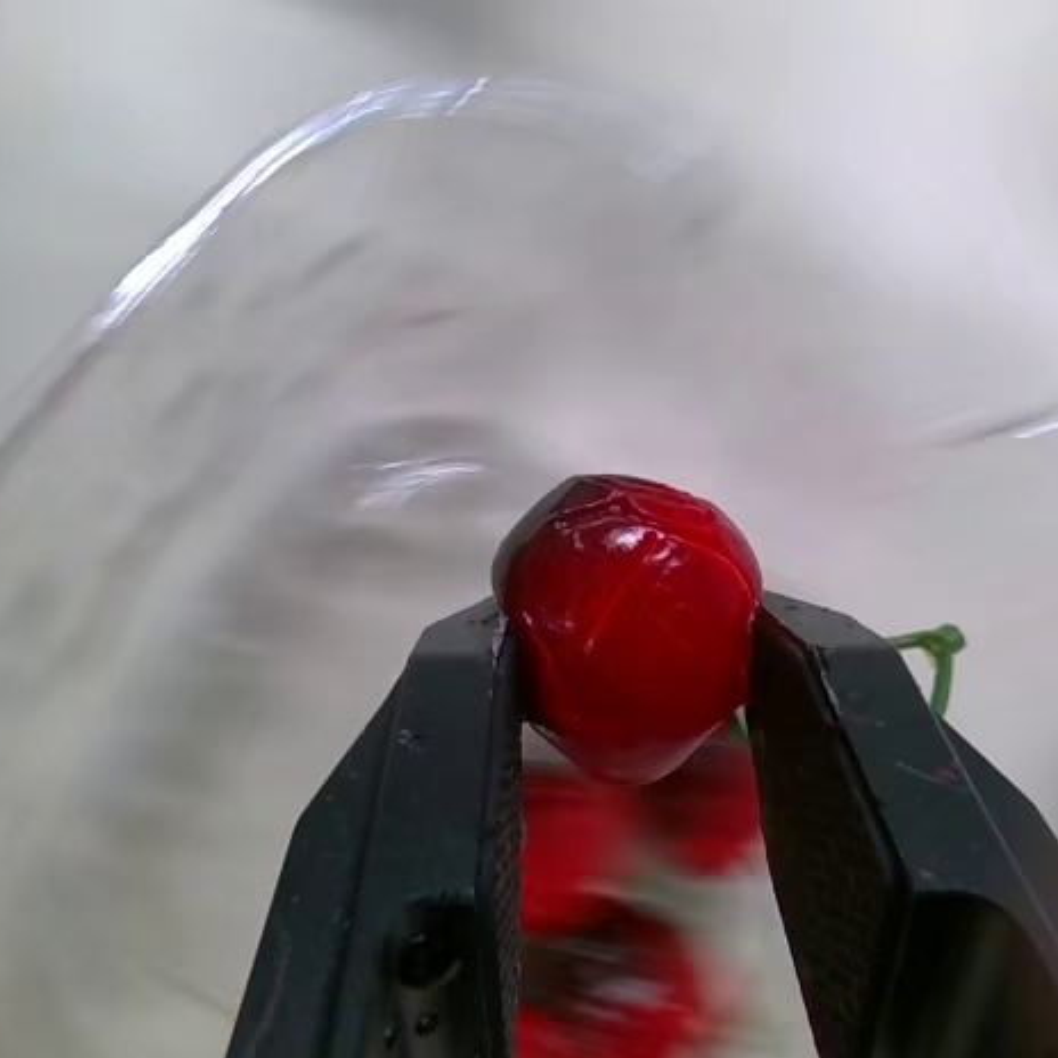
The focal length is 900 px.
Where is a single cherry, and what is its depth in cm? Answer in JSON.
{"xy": [625, 600], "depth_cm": 8.2}
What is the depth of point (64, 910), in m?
0.136
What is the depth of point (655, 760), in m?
0.087
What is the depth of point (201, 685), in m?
0.152
